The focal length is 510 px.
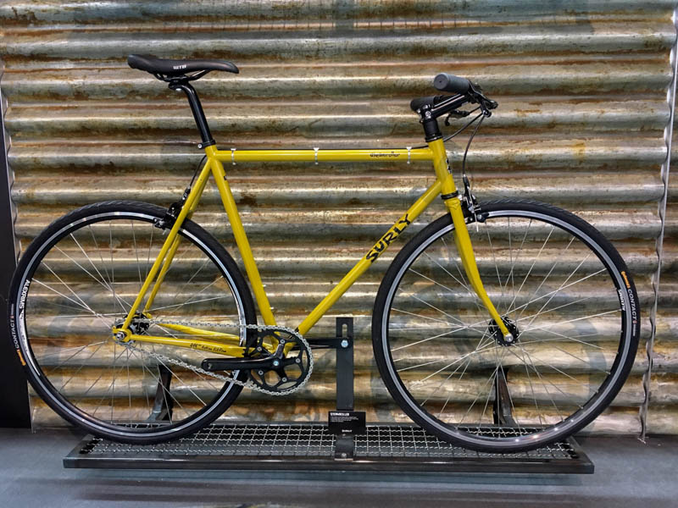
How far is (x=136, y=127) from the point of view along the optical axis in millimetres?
2547

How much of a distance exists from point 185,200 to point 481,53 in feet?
5.14

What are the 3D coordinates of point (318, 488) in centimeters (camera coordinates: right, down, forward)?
(-9, 102, 222)

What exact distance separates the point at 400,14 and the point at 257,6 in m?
0.69

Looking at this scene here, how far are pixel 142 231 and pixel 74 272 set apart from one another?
1.42 ft

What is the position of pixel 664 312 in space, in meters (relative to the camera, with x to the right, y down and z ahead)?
(1.66, 0.30, 2.60)

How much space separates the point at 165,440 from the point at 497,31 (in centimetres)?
248

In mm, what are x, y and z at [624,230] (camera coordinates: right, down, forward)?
(1400, -114, 2502)

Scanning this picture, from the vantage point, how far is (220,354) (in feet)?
7.58

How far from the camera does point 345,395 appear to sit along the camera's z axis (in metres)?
2.34

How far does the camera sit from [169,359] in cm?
233

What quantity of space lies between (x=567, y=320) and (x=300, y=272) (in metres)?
1.37

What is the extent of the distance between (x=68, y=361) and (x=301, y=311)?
125 centimetres

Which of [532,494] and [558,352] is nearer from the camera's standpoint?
[532,494]

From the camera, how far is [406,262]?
221 centimetres

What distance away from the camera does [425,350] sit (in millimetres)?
2598

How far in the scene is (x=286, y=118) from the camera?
2496 mm

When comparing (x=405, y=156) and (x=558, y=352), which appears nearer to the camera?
(x=405, y=156)

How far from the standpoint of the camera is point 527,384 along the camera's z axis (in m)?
2.60

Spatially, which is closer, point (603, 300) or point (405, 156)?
point (405, 156)

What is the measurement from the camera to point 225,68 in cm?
207
